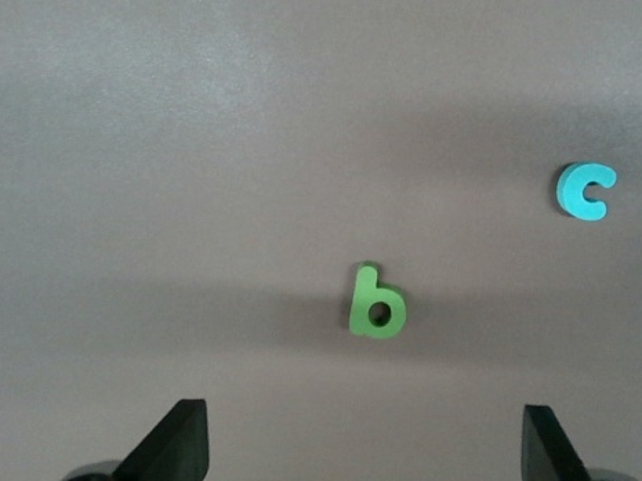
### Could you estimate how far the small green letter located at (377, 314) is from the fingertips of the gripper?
8.5 cm

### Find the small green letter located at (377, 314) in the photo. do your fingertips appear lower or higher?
lower

